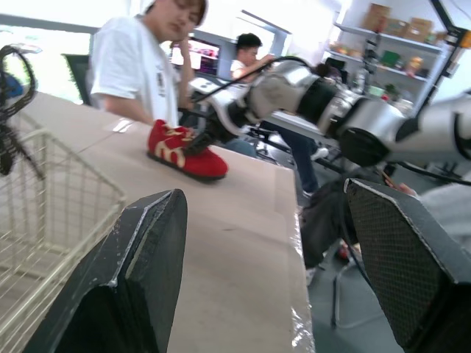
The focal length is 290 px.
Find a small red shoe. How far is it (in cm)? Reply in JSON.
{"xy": [207, 167], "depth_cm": 51.4}
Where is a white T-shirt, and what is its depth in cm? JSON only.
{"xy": [131, 68], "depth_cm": 91.7}
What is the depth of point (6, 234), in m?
0.268
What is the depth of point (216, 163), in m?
0.520
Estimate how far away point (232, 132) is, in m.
0.485
